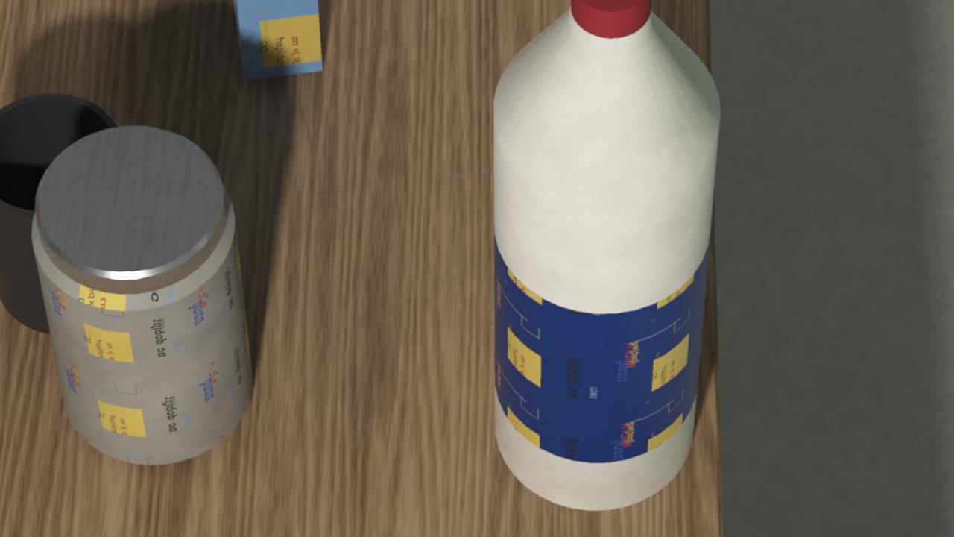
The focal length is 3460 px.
Query: I want to know how far the jar @ x=143, y=294 is from the camera.
Result: 1.41 meters
Query: I want to know how far the bottle @ x=601, y=253 is from the camera.
Result: 1.34 meters
Query: I want to know how far the surface at x=725, y=145 is from the camera.
Result: 2.57 meters
Query: I want to know how far the surface at x=569, y=34 is from the camera.
Result: 1.29 meters
Query: I want to know how far the surface at x=920, y=313 is from the camera.
Result: 2.48 meters
Query: I want to know how far the surface at x=591, y=230 is from the camera.
Result: 1.33 meters
Query: What's the depth to the surface at x=224, y=210?
Result: 1.43 meters
